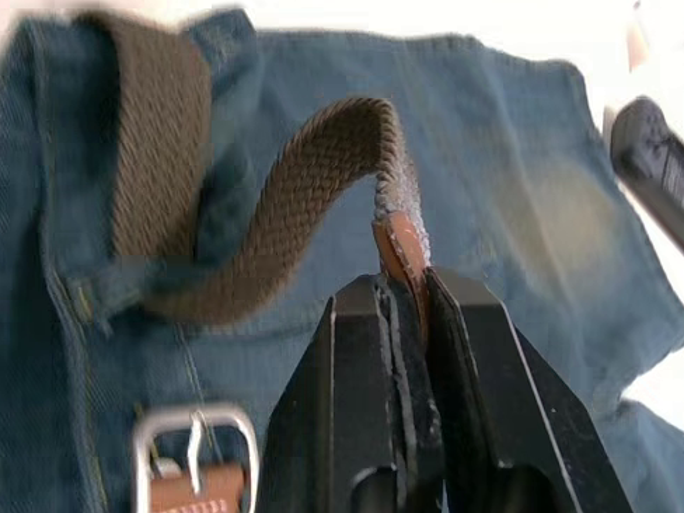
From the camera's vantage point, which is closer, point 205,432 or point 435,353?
point 435,353

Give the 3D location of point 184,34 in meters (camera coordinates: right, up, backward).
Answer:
(-0.061, 0.086, -0.217)

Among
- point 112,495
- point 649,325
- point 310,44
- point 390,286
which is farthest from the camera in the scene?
point 649,325

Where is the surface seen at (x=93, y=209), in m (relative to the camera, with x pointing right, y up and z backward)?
(-0.079, 0.015, -0.180)

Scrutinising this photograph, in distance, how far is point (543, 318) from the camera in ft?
1.124

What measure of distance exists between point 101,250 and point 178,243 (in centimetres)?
2.3

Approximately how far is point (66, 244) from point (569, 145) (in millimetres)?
425

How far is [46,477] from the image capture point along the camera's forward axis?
0.549ft

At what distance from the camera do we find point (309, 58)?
309 millimetres

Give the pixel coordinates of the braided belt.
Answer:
(286,181)

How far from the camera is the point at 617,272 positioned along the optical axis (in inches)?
17.41

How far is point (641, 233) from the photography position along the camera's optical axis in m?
0.494

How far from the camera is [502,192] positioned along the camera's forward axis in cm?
37.9

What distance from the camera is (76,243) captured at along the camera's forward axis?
17.5cm

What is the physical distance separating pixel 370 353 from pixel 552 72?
0.499m

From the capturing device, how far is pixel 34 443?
16.8 cm

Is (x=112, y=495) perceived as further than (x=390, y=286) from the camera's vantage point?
Yes

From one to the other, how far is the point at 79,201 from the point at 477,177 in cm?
26.0
